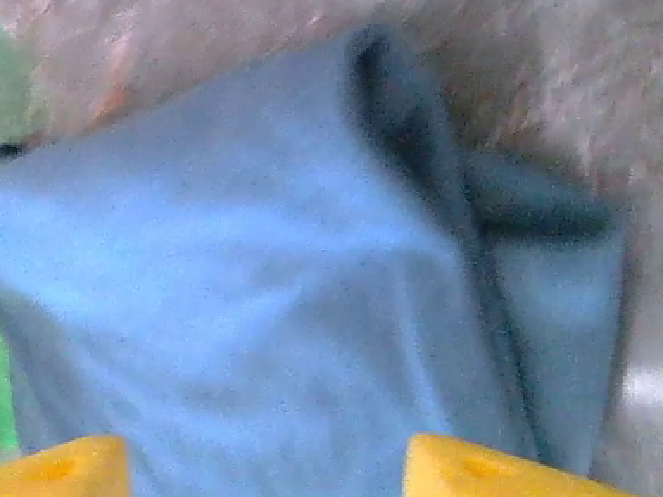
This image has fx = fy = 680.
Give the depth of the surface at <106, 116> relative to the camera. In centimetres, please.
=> 20.1 centimetres.
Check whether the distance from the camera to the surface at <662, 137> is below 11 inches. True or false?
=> True.
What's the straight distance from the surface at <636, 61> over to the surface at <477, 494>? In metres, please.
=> 0.069 metres.
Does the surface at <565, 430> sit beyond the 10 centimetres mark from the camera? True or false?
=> True.
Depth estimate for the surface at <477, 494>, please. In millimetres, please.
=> 76 millimetres.
